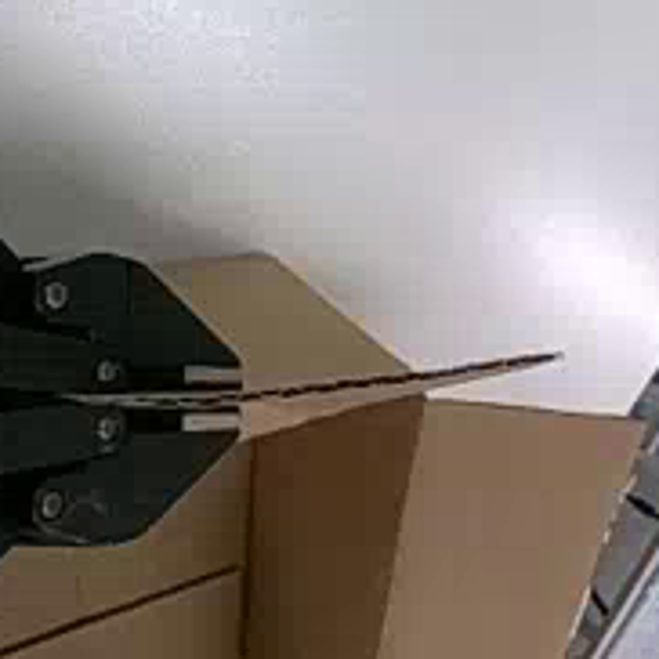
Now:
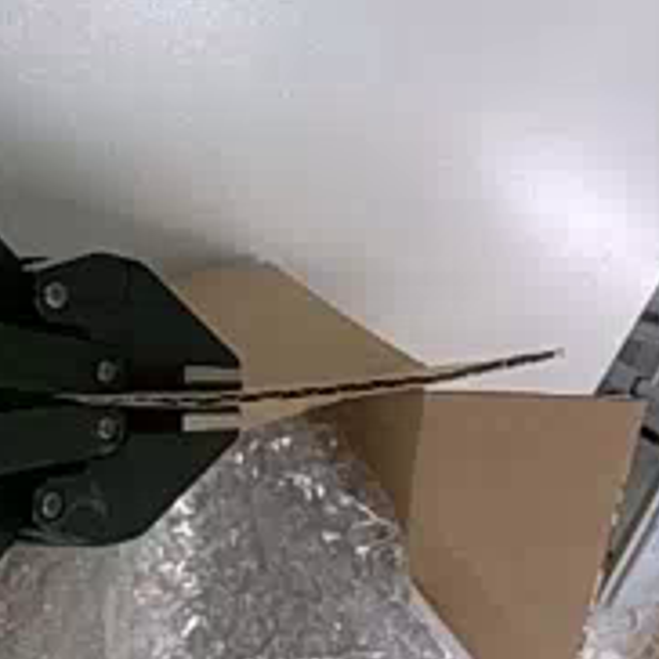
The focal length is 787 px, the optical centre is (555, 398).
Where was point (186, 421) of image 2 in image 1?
on the gripper
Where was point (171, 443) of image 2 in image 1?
on the gripper
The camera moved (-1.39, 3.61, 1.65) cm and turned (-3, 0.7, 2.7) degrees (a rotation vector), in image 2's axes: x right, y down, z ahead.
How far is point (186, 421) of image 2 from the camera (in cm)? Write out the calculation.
In image 1: it moves with the camera, so can't triangulate
Estimated depth ≈ 16.7 cm
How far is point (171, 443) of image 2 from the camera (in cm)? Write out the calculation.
In image 1: it moves with the camera, so can't triangulate
Estimated depth ≈ 16.0 cm
